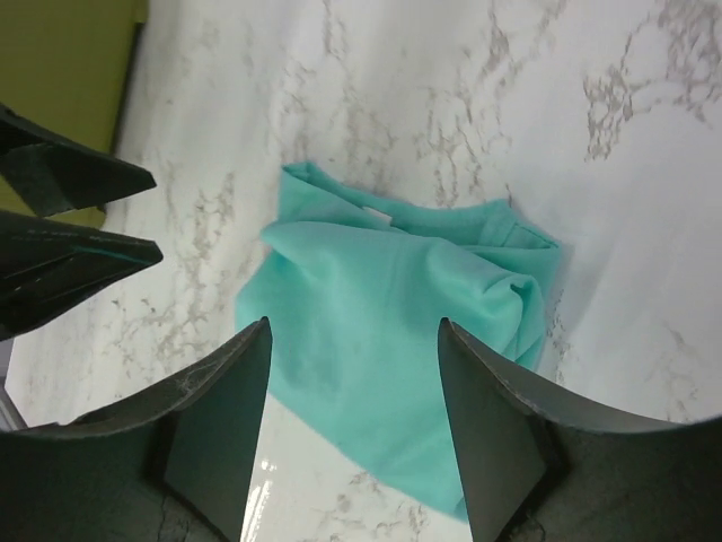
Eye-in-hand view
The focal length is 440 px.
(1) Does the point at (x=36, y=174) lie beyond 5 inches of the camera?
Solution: yes
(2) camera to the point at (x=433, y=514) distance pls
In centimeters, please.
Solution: roughly 29.0 centimeters
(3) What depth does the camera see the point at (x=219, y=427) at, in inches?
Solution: roughly 3.7 inches
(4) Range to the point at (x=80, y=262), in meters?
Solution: roughly 0.225 meters
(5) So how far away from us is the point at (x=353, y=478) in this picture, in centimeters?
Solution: roughly 32.8 centimeters
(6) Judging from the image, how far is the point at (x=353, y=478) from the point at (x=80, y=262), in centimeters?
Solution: roughly 23.5 centimeters
